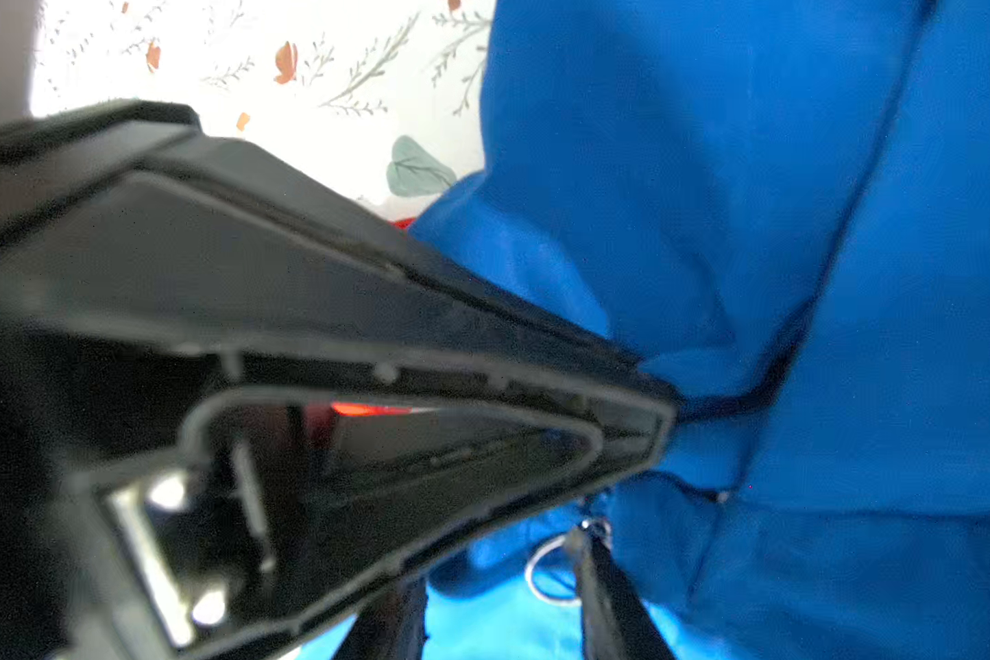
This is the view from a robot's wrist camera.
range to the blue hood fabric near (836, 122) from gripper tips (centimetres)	9.9
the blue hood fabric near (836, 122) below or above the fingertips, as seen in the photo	above
